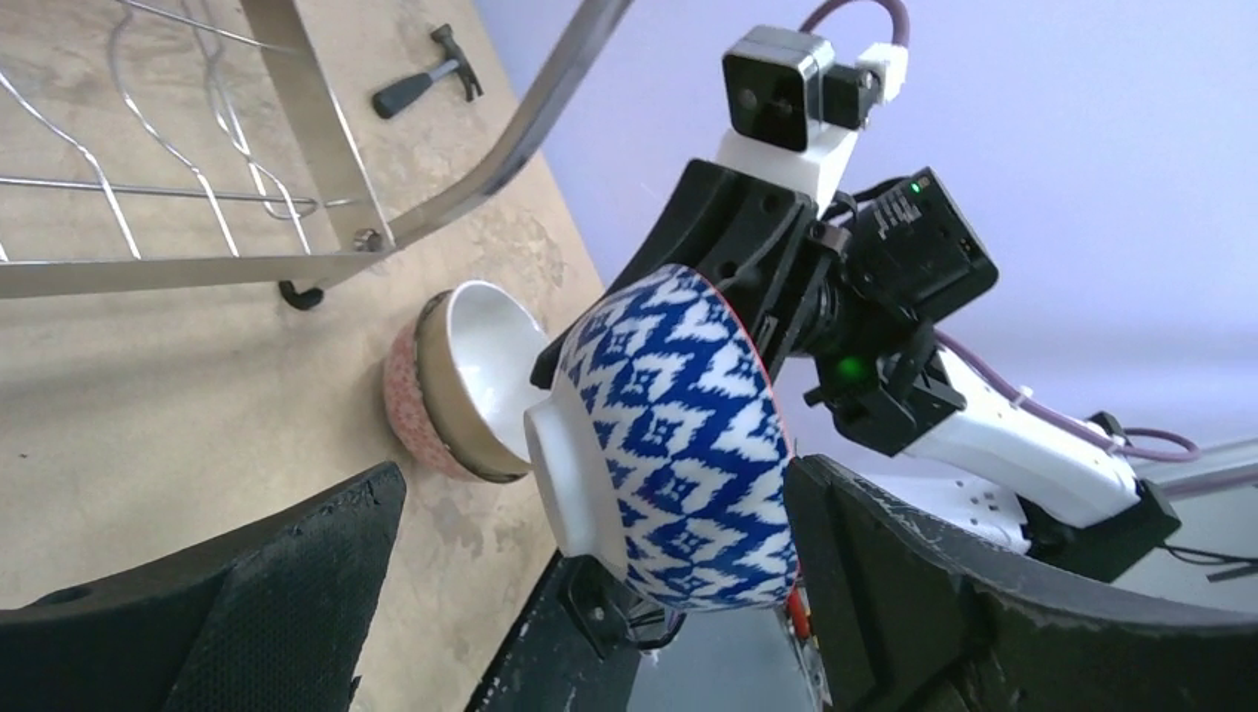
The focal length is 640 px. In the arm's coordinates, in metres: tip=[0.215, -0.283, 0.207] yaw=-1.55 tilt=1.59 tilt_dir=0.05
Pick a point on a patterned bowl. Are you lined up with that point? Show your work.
Patterned bowl: at (653, 430)
Going straight down, the gripper lands at: (109, 634)
Offset right in the image ≈ 0.011 m
Offset up in the image ≈ 0.016 m
Image right, in the arm's axes = (cos(yaw), sin(yaw)) = (cos(-1.55), sin(-1.55)) = (0.021, -1.000)
Image up, in the arm's axes = (-sin(yaw), cos(yaw)) = (1.000, 0.021)
Move = offset right × image right + offset up × image up = 0.011 × (0.021, -1.000) + 0.016 × (1.000, 0.021) = (0.016, -0.011) m
Goal = tip + move = (0.215, -0.283) + (0.016, -0.011) = (0.231, -0.294) m
Distance to move = √(0.016² + (-0.011)²) = 0.019 m
Lined up (within 0.02 m)? 0.019 < 0.02, so yes
